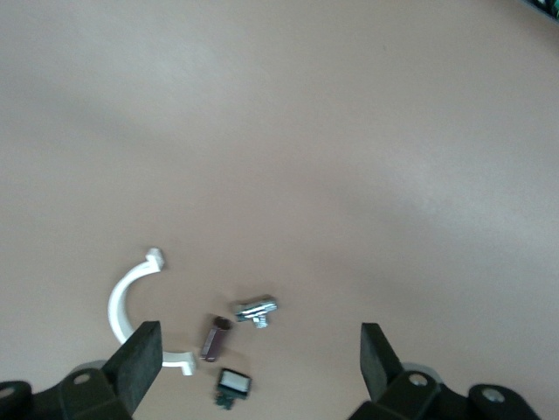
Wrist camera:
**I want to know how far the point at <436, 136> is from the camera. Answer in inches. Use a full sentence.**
In this image, the depth of the point at <436, 136> is roughly 17.4 inches.

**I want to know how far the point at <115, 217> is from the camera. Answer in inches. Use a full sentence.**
In this image, the depth of the point at <115, 217> is roughly 18.6 inches.

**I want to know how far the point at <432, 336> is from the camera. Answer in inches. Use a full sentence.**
In this image, the depth of the point at <432, 336> is roughly 20.4 inches.

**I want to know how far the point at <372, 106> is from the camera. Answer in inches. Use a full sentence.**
In this image, the depth of the point at <372, 106> is roughly 17.1 inches.

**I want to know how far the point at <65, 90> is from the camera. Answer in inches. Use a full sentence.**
In this image, the depth of the point at <65, 90> is roughly 16.9 inches.

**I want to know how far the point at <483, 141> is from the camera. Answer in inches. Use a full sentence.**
In this image, the depth of the point at <483, 141> is roughly 17.4 inches.

